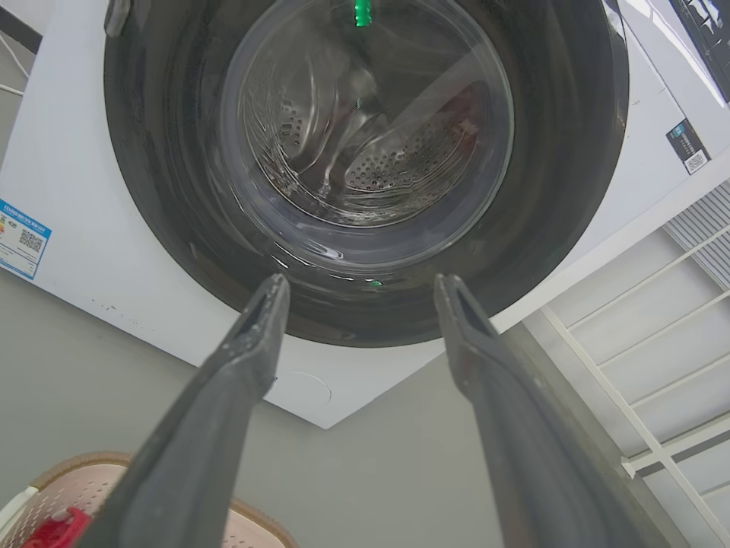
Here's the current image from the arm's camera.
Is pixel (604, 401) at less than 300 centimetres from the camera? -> yes
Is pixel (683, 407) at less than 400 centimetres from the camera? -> yes
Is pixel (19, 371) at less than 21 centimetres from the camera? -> no
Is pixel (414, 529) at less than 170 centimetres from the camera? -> yes
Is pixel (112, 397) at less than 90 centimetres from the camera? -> yes
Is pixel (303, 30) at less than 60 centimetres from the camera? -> yes
